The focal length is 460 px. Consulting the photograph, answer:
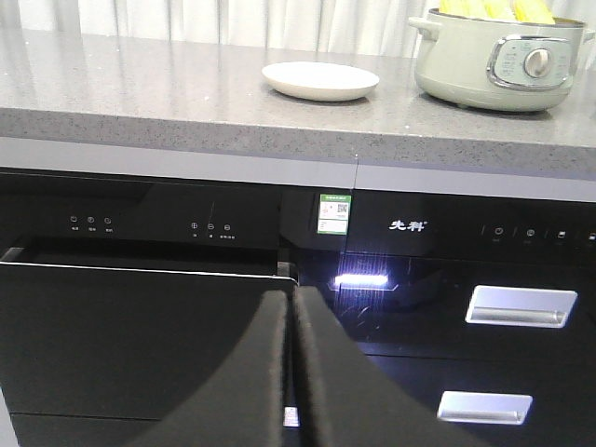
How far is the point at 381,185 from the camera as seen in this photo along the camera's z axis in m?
0.650

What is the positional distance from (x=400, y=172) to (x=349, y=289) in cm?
20.9

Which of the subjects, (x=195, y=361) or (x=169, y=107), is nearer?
(x=169, y=107)

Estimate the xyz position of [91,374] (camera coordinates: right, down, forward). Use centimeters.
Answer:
(-33.6, 29.4, 80.2)

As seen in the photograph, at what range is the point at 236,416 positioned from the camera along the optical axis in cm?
6.6

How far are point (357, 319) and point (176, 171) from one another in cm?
37.5

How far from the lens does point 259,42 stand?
3.830 feet

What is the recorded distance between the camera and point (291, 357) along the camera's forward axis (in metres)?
0.116

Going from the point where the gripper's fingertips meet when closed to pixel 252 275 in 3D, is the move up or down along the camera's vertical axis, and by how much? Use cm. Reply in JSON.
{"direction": "down", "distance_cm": 7.7}

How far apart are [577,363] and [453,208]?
0.396 meters

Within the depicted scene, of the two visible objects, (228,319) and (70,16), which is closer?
(228,319)

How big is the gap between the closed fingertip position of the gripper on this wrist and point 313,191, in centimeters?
53.9

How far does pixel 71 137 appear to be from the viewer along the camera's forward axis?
614 mm

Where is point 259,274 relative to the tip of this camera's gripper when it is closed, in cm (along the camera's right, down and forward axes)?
(-4.2, 7.6, 57.7)

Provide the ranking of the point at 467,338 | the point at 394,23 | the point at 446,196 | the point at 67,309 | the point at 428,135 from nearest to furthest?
1. the point at 428,135
2. the point at 446,196
3. the point at 67,309
4. the point at 467,338
5. the point at 394,23

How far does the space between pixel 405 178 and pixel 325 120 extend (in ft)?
0.451

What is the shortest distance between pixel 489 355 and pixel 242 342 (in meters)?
0.818

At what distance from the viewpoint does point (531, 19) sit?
75.4 cm

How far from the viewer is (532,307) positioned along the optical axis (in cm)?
74.4

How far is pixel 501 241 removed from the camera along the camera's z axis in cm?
68.9

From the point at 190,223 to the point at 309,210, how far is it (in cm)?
17.6

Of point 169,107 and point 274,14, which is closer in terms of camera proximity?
point 169,107

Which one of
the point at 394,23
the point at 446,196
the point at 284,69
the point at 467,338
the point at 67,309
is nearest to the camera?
the point at 446,196

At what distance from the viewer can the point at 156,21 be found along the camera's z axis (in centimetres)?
114.9

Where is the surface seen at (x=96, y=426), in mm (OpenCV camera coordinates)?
(-357, 418, 874)

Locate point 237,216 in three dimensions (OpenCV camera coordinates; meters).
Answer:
(-0.073, 0.018, 0.674)

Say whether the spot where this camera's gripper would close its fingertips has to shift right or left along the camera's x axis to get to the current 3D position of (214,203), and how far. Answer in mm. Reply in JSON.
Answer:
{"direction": "left", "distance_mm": 105}
